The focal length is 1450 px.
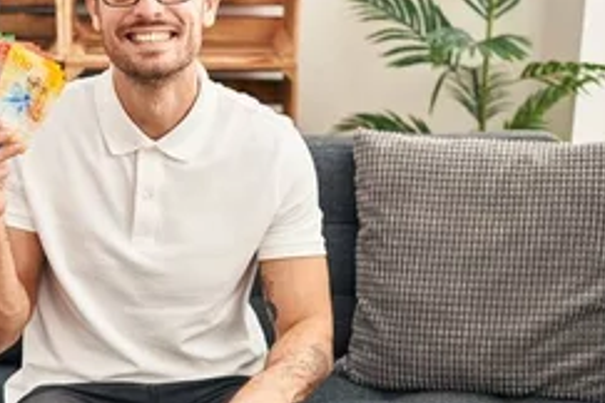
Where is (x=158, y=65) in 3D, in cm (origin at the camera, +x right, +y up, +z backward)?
(-21, 19, -207)

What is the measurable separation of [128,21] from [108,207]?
0.29 m

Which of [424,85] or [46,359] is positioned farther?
[424,85]

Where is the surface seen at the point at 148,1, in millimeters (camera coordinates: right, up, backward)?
(-217, 282, -2051)

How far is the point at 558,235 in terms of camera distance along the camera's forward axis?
2.45 meters

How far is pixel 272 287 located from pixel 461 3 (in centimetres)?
183

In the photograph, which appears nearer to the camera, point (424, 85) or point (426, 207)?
point (426, 207)

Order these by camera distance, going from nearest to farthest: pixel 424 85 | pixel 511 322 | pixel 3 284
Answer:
1. pixel 3 284
2. pixel 511 322
3. pixel 424 85

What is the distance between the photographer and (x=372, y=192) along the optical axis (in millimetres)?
2524

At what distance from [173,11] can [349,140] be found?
25.8 inches

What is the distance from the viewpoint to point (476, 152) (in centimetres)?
251

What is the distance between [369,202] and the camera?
8.29ft

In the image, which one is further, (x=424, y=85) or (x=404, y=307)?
(x=424, y=85)

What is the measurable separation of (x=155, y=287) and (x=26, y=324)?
0.66 feet

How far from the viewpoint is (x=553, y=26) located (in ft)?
12.5

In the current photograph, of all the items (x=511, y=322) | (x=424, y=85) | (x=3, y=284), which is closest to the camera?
(x=3, y=284)

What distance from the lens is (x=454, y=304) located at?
2.44m

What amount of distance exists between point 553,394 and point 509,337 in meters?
0.12

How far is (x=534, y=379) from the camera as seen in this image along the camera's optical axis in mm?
2452

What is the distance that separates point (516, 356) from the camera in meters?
2.45

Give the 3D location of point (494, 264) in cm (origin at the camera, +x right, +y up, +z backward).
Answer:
(32, -11, -245)

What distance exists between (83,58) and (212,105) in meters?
1.23

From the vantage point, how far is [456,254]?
245cm
